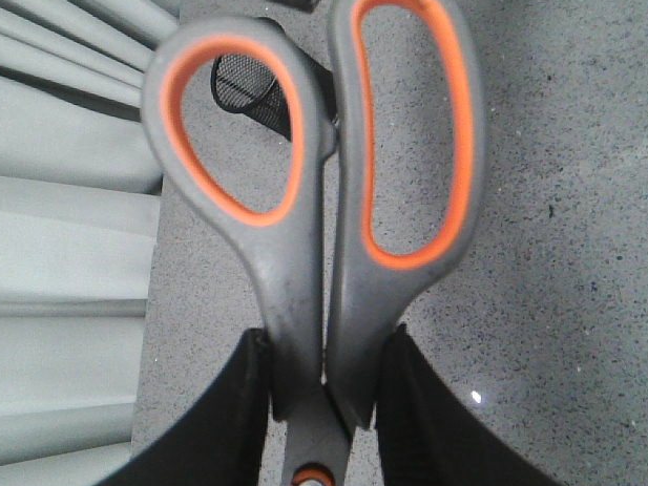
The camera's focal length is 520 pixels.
1. Identify whichever of the surface at [18, 243] and the surface at [304, 359] lies farther from the camera.
The surface at [18, 243]
2. which is nearer, the surface at [61, 379] or the surface at [414, 394]
The surface at [414, 394]
3. How far from the camera would you say the surface at [635, 365] is, in cm? Roughly is fine.
33 cm
4. depth check: the surface at [117, 295] vs the surface at [245, 223], which is farther
The surface at [117, 295]
5. Could you tell me how far apart the surface at [635, 365] and the surface at [245, 223] really are, in cm? Roughly is fine.
31 cm
